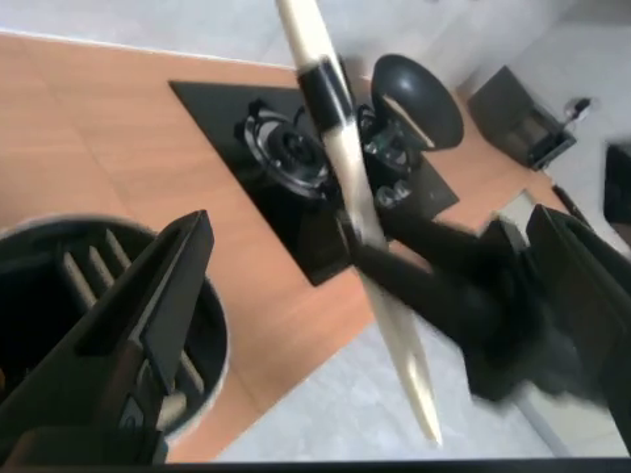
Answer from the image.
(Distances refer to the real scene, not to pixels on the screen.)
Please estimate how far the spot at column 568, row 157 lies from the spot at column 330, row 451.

5.2 feet

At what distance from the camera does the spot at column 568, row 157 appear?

6.1 feet

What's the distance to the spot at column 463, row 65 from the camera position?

5.2 feet

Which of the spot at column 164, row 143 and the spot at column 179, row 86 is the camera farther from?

the spot at column 179, row 86

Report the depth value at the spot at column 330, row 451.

4.6 feet

